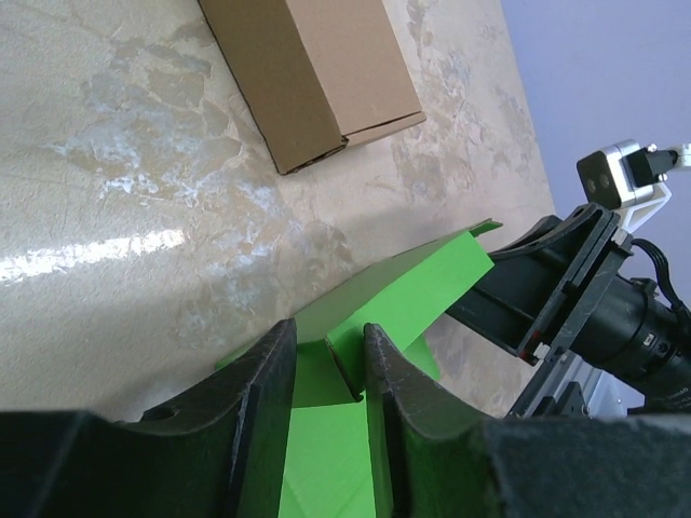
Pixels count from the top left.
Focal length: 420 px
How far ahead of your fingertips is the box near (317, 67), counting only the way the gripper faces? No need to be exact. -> 12 cm.
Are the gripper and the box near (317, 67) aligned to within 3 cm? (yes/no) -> No.
